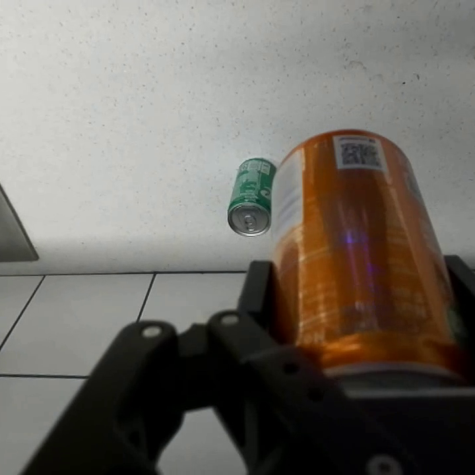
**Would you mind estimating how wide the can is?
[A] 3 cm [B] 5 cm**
[B]

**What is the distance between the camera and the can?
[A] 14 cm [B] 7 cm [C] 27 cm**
[A]

